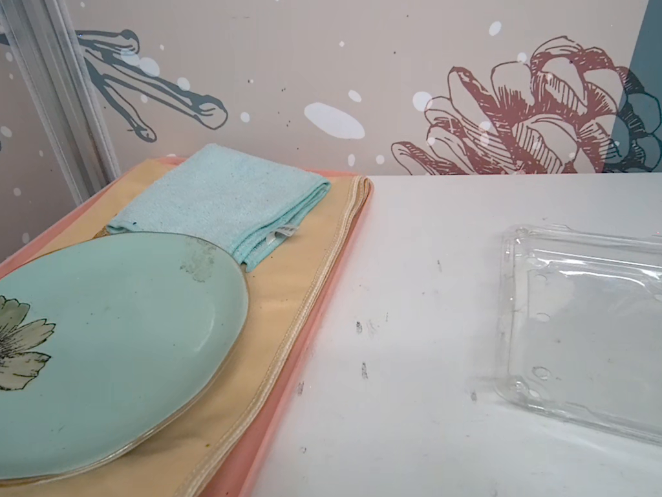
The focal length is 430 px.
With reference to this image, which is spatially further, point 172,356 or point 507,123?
point 507,123

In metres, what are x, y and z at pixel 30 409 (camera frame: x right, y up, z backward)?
(-0.165, -0.083, -0.226)

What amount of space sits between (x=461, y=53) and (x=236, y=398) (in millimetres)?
363

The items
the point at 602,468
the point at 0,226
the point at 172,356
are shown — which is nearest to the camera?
the point at 602,468

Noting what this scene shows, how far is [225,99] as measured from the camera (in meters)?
0.460

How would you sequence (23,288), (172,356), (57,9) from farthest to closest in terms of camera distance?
(57,9) → (23,288) → (172,356)

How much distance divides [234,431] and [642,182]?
1.410ft

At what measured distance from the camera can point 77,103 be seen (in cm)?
45.4

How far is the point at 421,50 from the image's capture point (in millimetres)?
432

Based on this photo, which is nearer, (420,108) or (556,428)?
(556,428)

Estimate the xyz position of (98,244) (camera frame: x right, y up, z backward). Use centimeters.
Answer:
(-18.3, 0.2, -33.7)

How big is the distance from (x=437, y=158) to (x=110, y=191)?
1.101 feet

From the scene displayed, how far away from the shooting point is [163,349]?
0.833ft

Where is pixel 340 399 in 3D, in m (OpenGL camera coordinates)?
(0.005, -0.081, -0.243)

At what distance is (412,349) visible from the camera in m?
0.272

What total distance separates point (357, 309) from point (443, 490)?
5.05 inches

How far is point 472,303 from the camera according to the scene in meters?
0.303

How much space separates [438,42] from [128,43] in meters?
0.301

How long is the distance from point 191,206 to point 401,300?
20.1 cm

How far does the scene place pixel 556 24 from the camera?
41.8 cm

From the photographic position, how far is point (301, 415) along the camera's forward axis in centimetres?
23.5

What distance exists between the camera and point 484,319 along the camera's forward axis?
29.0cm
